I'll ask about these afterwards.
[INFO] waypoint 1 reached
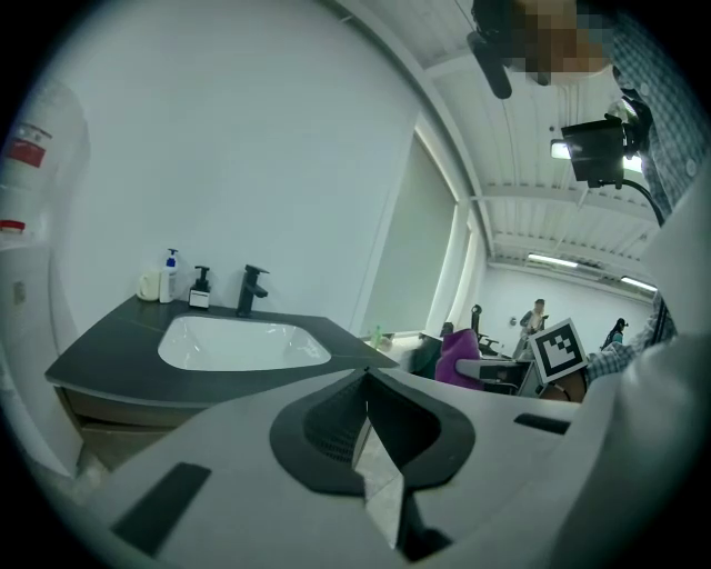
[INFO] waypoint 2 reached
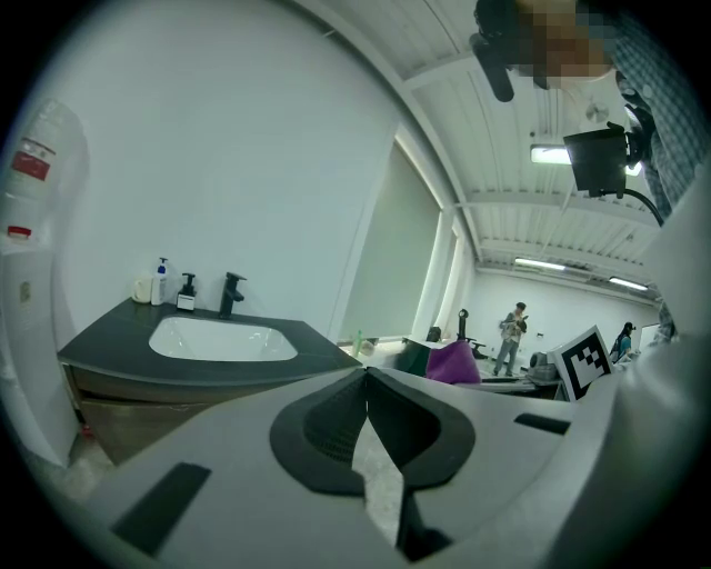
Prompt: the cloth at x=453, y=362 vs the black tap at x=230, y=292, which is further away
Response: the black tap

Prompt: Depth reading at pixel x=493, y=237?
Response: roughly 3.50 meters

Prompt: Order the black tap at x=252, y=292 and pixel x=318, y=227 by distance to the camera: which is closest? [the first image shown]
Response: the black tap at x=252, y=292

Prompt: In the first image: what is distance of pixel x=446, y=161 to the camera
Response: roughly 1.65 meters

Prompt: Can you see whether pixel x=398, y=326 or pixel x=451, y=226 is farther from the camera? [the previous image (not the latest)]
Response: pixel x=451, y=226

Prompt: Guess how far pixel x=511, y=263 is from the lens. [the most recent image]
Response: roughly 3.90 meters

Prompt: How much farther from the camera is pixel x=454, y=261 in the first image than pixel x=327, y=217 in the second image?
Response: 1.48 meters

